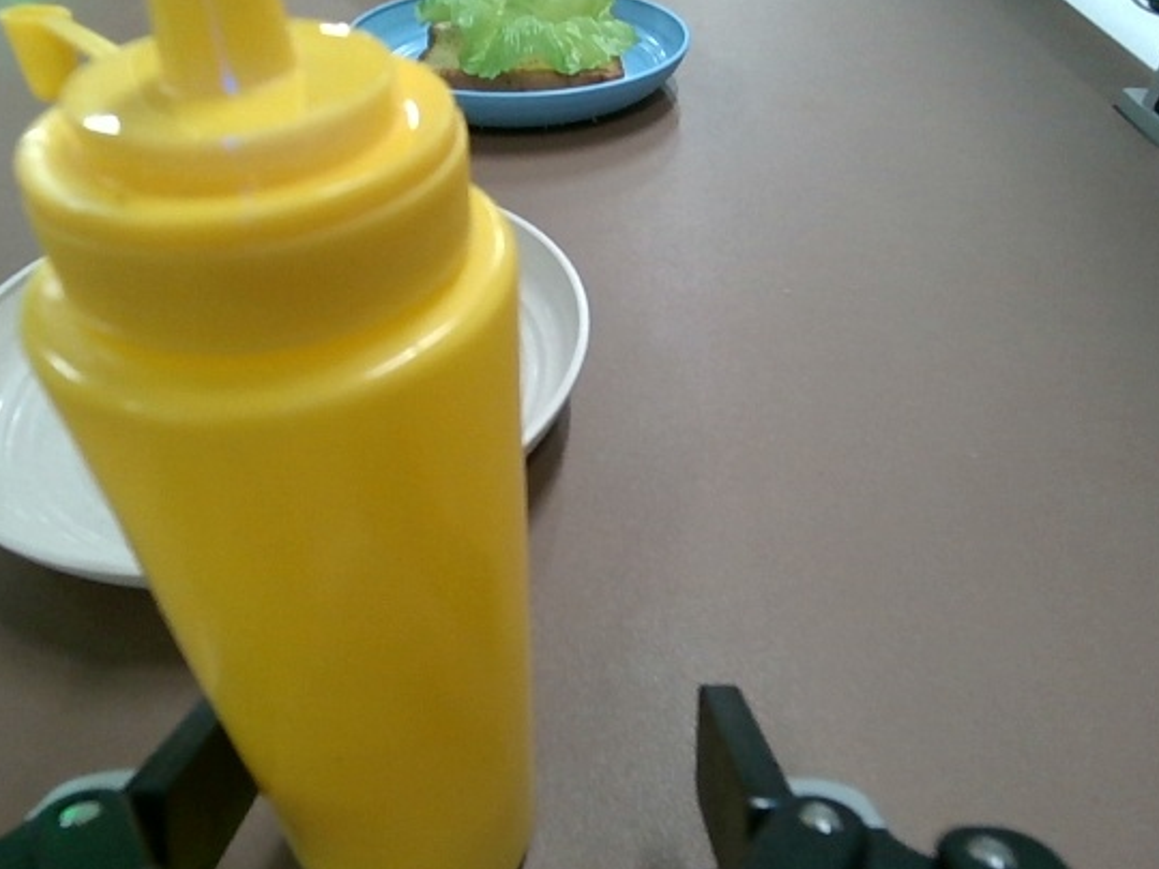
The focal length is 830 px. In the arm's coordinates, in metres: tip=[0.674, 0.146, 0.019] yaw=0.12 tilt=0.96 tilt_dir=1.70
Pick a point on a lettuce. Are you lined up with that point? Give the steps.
Lettuce: pixel (539, 16)
Going straight down, the gripper lands at: (487, 709)
Error right in the picture ≈ 0.014 m
Error up in the picture ≈ 0.408 m
Picture right, in the arm's axes = (cos(yaw), sin(yaw)) = (cos(0.12), sin(0.12)) = (0.993, 0.120)
Picture up, in the arm's axes = (-sin(yaw), cos(yaw)) = (-0.120, 0.993)
Move = error right * picture right + error up * picture up = 0.014 * (0.993, 0.120) + 0.408 * (-0.120, 0.993) = (-0.035, 0.407) m
Goal = tip + move = (0.674, 0.146) + (-0.035, 0.407) = (0.639, 0.553) m
Length of the move = sqrt((-0.035)^2 + 0.407^2) = 0.409 m
Lined up (within 0.02 m)? 0.409 >= 0.02, so no
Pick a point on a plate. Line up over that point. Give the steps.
Plate: pixel (1, 458)
Going straight down, the gripper lands at: (487, 709)
Error right in the picture ≈ -0.139 m
Error up in the picture ≈ 0.080 m
Picture right, in the arm's axes = (cos(yaw), sin(yaw)) = (cos(0.12), sin(0.12)) = (0.993, 0.120)
Picture up, in the arm's axes = (-sin(yaw), cos(yaw)) = (-0.120, 0.993)
Move = error right * picture right + error up * picture up = -0.139 * (0.993, 0.120) + 0.080 * (-0.120, 0.993) = (-0.148, 0.063) m
Goal = tip + move = (0.674, 0.146) + (-0.148, 0.063) = (0.526, 0.209) m
Length of the move = sqrt((-0.148)^2 + 0.063^2) = 0.161 m
Already lined up (within 0.02 m)? 0.161 >= 0.02, so no
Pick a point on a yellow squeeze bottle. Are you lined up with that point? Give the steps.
Yellow squeeze bottle: pixel (271, 305)
Going straight down, the gripper lands at: (487, 709)
Error right in the picture ≈ -0.010 m
Error up in the picture ≈ -0.027 m (measured parallel to the ground, though from here the point appears above the landing spot)
Picture right, in the arm's axes = (cos(yaw), sin(yaw)) = (cos(0.12), sin(0.12)) = (0.993, 0.120)
Picture up, in the arm's axes = (-sin(yaw), cos(yaw)) = (-0.120, 0.993)
Move = error right * picture right + error up * picture up = -0.010 * (0.993, 0.120) + (-0.027) * (-0.120, 0.993) = (-0.007, -0.028) m
Goal = tip + move = (0.674, 0.146) + (-0.007, -0.028) = (0.667, 0.118) m
Length of the move = sqrt((-0.007)^2 + (-0.028)^2) = 0.029 m
Lined up (within 0.02 m)? 0.029 >= 0.02, so no
